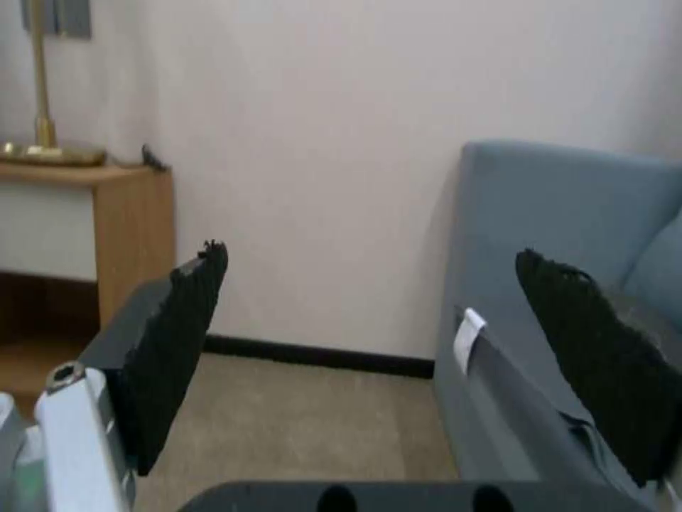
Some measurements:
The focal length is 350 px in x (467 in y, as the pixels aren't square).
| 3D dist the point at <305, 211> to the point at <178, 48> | 49 centimetres. |
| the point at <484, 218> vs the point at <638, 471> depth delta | 80 centimetres. |
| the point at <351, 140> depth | 100 centimetres. |
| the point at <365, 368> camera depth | 112 centimetres. |
